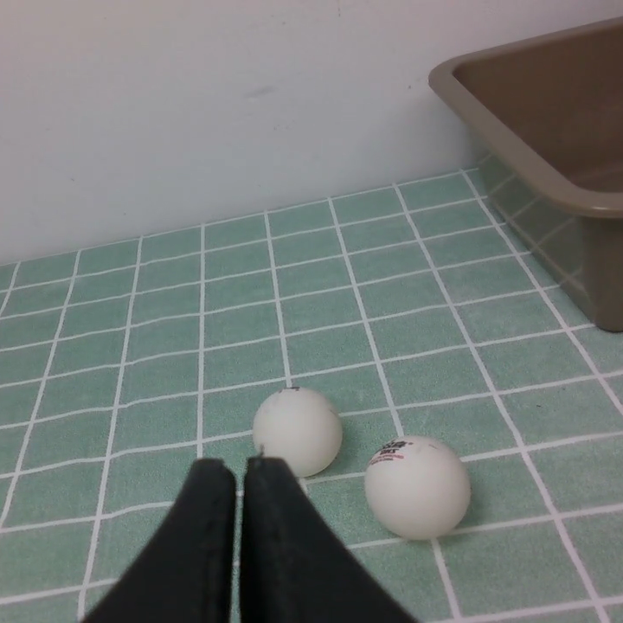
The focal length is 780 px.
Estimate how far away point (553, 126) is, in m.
0.49
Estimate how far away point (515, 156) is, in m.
0.36
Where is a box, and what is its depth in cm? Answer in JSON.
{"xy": [593, 102], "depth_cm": 48.8}
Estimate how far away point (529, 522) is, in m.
0.30
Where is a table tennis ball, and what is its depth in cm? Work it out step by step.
Position in the image: (415, 474)
Edges: (365, 488), (470, 488)
Size in pixels = 470 − 365 = 105 px
Real size ≈ 3.8 cm
Distance from the camera = focal length × real size / size in pixels = 780 × 3.8 / 105 = 28.2 cm
